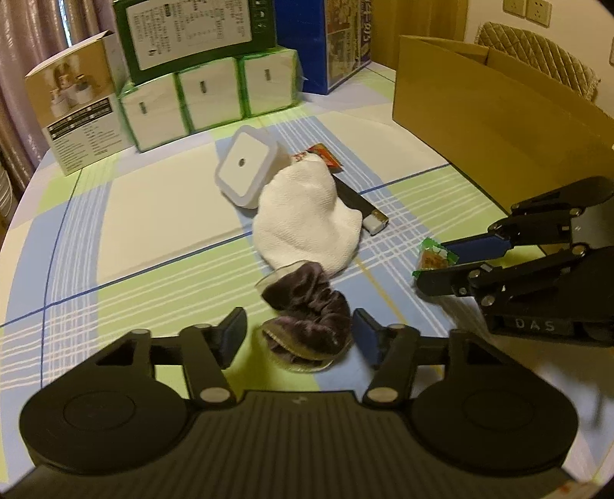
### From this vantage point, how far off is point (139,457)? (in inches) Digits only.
1.4

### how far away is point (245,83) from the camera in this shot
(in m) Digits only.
0.349

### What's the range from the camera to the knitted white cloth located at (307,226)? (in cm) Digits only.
20.1

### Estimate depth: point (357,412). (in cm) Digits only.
5.5

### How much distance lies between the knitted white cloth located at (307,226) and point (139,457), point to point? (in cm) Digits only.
17.6

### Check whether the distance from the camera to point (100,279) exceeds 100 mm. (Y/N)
Y

